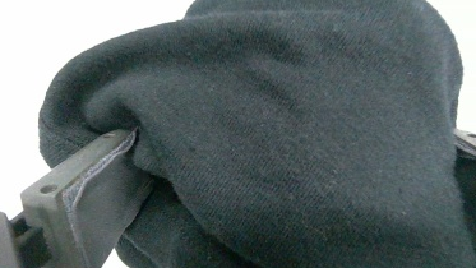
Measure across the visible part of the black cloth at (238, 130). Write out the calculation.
Actual span ≈ 12.7 cm
Edges: (40, 130), (452, 130)
Span in the image = 452 − 40 = 412 px
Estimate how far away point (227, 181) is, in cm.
6.3
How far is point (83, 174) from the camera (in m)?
0.07
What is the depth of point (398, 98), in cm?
6.9
